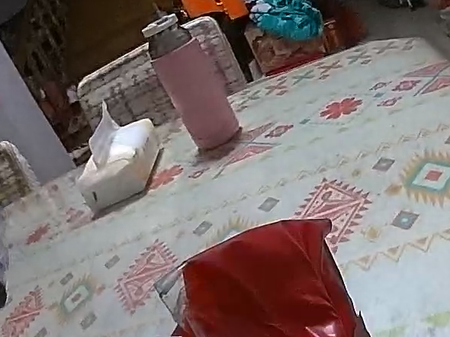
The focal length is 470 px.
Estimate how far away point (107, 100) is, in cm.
110.0
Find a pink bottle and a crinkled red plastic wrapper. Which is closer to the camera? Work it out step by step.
Pink bottle: at (184, 69), depth ≈ 56.7 cm
Crinkled red plastic wrapper: at (270, 312), depth ≈ 11.4 cm
Compare the depths: 11.4 < 56.7
Closer to the camera: crinkled red plastic wrapper
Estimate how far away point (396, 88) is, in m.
0.551
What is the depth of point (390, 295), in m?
0.299
